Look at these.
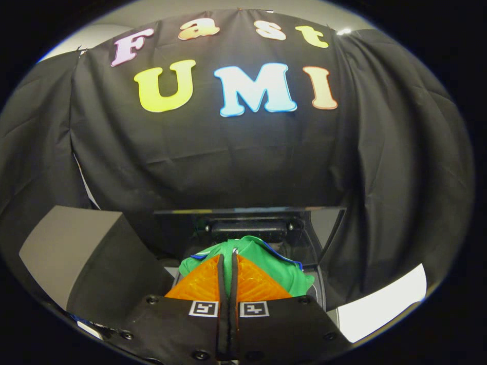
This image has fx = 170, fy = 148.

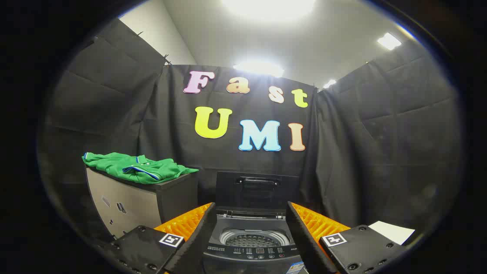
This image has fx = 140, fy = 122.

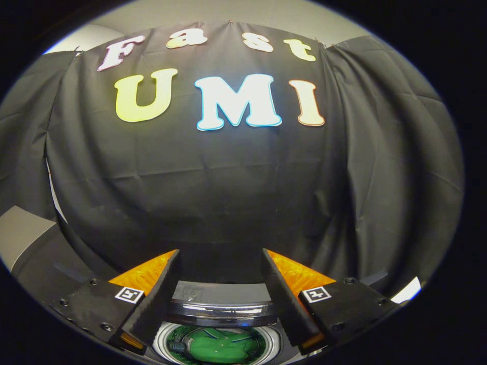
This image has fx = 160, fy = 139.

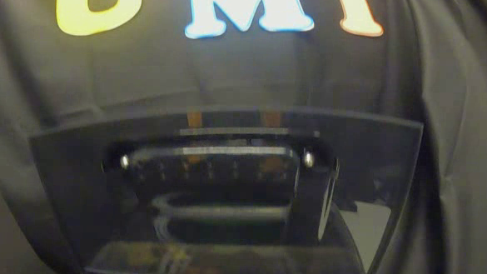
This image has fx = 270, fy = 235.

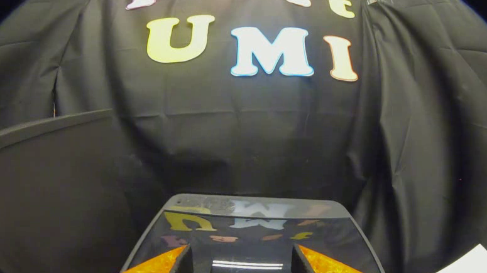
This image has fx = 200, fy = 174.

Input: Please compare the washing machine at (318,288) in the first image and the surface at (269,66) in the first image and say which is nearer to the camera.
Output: the washing machine at (318,288) in the first image
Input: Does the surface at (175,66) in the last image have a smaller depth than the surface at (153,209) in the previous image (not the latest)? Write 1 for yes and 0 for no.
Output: 0
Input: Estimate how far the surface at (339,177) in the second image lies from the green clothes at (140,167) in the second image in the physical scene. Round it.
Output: about 119 centimeters
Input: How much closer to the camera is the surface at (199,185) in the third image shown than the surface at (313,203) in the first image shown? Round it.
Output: 31 centimeters
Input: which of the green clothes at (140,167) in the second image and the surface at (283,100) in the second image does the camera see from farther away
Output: the surface at (283,100) in the second image
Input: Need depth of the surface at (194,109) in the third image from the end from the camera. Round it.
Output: about 60 centimeters
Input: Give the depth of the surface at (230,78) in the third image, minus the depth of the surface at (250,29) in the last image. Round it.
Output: -23 centimeters
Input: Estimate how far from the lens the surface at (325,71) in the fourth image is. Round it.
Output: about 76 centimeters
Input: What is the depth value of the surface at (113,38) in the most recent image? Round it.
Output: about 71 centimeters
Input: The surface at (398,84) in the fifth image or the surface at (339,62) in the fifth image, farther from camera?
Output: the surface at (339,62) in the fifth image
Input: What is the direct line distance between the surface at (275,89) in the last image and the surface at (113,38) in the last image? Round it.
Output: about 84 centimeters
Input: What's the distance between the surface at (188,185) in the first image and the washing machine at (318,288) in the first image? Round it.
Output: about 77 centimeters
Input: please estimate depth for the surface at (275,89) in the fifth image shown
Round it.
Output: about 84 centimeters
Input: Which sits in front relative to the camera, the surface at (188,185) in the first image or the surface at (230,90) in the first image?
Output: the surface at (230,90) in the first image
